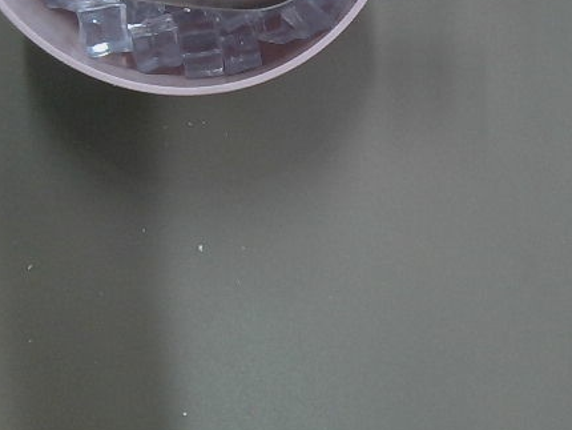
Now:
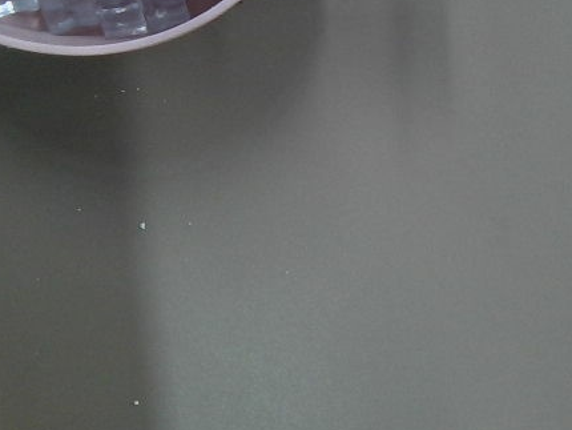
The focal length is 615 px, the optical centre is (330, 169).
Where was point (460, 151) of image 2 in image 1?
[494, 191]
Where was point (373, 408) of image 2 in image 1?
[403, 428]
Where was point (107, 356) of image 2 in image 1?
[159, 368]
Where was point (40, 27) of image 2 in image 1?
[128, 65]
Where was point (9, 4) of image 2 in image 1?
[106, 44]
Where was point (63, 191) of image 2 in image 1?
[129, 212]
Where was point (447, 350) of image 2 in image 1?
[474, 377]
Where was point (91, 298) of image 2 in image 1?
[148, 313]
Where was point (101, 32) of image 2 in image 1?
[182, 72]
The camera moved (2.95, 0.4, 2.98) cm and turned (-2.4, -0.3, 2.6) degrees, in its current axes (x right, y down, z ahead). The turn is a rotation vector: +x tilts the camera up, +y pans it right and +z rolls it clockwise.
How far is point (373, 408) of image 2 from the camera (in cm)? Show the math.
In image 1: (403, 428)
Lens distortion: small
Corrected for the turn = (403, 428) rotated by (2.4, 0.3, -2.6) degrees = (416, 395)
Parallax in x = 416 - 373 = 43 px
Pixels from centre = 416 - 330 = 86 px
Depth = (focal length * move right - pixels from centre * move ahead) / parallax = (615 * 2.95 - 86 * 2.98) / 43 = (1814.25 - 256.28) / 43 = 1557.97 / 43 = 36.2 cm
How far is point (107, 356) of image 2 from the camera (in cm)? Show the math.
In image 1: (159, 368)
Lens distortion: small
Corrected for the turn = (159, 368) rotated by (2.4, 0.3, -2.6) degrees = (173, 347)
Parallax in x = 173 - 107 = 66 px
Pixels from centre = 173 - 330 = -157 px
Depth = (focal length * move right - pixels from centre * move ahead) / parallax = (615 * 2.95 - (-157) * 2.98) / 66 = (1814.25 - (-467.86)) / 66 = 2282.11 / 66 = 34.6 cm
